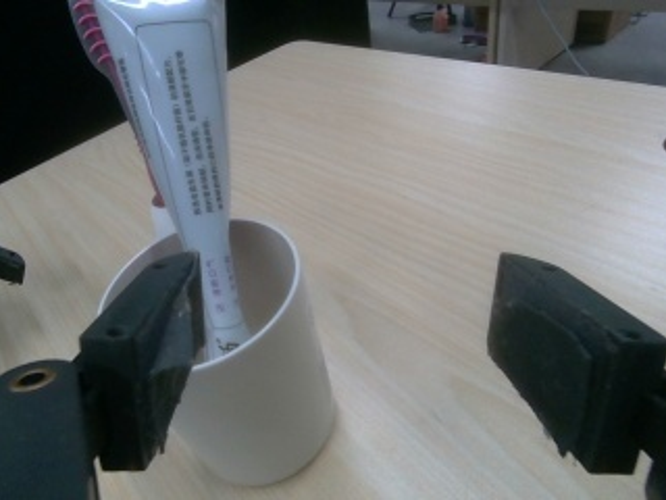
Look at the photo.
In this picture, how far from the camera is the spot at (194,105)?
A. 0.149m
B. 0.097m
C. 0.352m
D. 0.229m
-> A.
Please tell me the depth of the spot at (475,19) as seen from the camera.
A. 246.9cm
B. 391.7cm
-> A.
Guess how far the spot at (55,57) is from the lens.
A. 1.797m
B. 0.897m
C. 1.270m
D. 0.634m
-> D.
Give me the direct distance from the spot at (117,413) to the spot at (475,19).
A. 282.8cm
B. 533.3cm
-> A.
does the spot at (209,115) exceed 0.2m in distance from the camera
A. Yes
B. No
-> B.
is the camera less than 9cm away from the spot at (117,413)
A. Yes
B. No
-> A.
